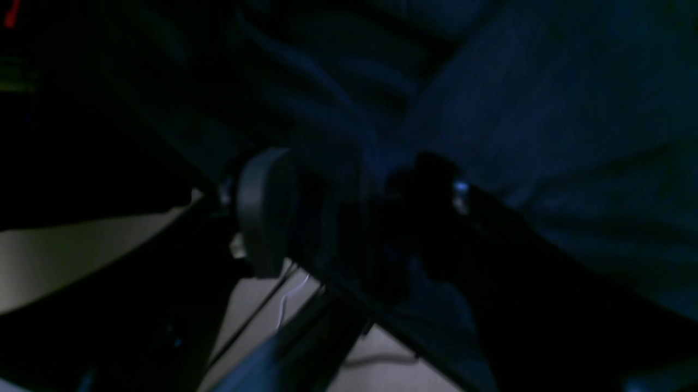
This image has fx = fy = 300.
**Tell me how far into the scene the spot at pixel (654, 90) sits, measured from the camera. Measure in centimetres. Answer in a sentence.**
The spot at pixel (654, 90) is at a depth of 12.1 cm.

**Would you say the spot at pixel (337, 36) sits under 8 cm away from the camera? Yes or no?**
no

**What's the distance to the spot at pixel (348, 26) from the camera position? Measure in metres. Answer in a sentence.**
From where the picture was taken, the spot at pixel (348, 26) is about 0.159 m away.

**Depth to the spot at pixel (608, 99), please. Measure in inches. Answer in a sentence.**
Relative to the camera, the spot at pixel (608, 99) sits at a depth of 5.0 in.

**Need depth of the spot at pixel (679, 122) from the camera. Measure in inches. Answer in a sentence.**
In camera coordinates, the spot at pixel (679, 122) has a depth of 4.7 in.

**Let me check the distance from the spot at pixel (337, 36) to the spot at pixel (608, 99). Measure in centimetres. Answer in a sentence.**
The 3D distance between the spot at pixel (337, 36) and the spot at pixel (608, 99) comes to 13.1 cm.

